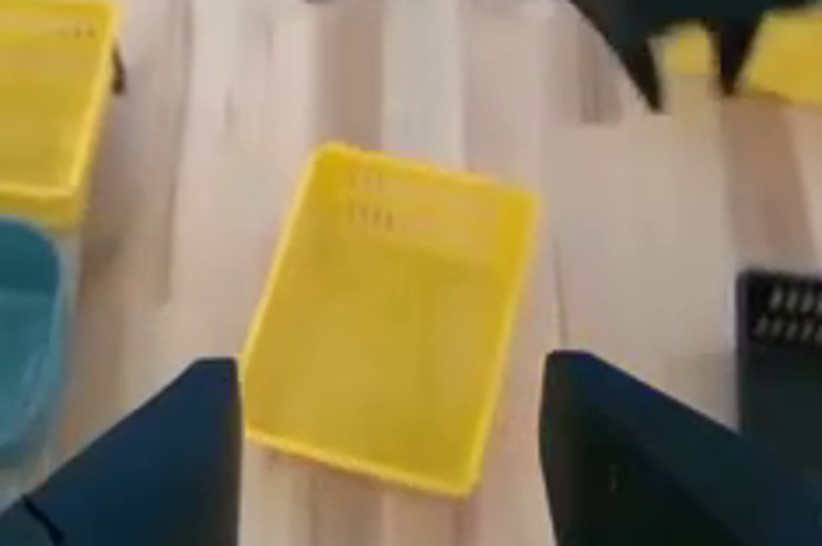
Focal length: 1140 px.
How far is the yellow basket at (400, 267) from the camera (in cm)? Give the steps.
Real size ~ 15.3 cm
Opposite edges: (347, 466), (426, 164)
Size in the image = sqrt((426 - 347)**2 + (466 - 164)**2) = 312 px
Depth = focal length * real size / size in the image = 1140 * 15.3 / 312 = 55.9 cm
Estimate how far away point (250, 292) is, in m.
0.594
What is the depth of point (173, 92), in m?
0.658
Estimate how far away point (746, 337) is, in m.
0.558
